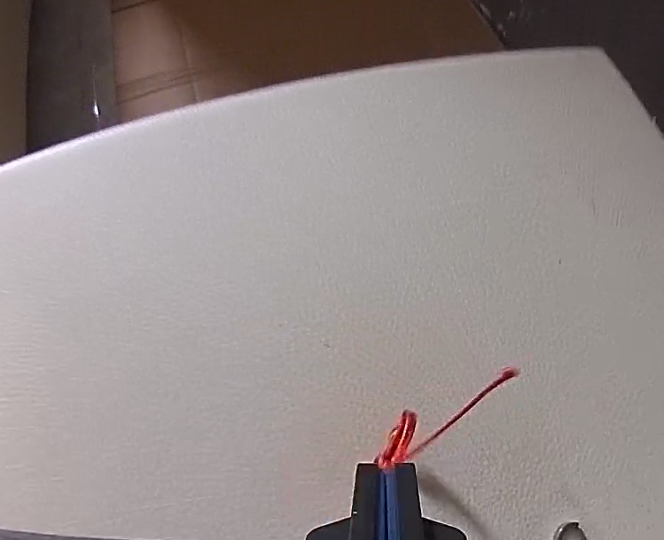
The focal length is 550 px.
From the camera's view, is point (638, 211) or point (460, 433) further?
point (638, 211)

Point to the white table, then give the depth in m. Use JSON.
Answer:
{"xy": [199, 298], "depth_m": 0.209}

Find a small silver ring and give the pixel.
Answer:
[569,536]

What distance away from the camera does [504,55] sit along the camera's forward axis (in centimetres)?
27.7

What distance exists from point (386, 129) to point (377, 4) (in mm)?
822

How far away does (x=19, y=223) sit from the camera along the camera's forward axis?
21.9cm

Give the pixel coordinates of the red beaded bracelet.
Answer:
[402,436]

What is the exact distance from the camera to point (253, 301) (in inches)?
8.25

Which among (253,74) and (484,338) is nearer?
(484,338)

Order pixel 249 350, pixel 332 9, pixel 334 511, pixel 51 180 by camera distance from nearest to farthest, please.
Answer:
pixel 334 511 < pixel 249 350 < pixel 51 180 < pixel 332 9

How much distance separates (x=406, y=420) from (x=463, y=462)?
2.6cm

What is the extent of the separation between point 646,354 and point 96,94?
34.69 inches

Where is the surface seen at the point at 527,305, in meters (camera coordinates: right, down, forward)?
(0.080, 0.014, 0.214)

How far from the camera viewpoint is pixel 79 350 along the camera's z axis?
0.197 meters

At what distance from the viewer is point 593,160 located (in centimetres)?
24.8

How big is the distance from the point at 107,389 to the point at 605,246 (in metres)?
0.220

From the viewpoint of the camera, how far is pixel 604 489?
18.2 centimetres

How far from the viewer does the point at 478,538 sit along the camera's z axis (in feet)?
0.570

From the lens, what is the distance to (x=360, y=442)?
0.618 feet

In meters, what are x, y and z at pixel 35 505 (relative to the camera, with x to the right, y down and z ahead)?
(-0.114, 0.084, 0.170)
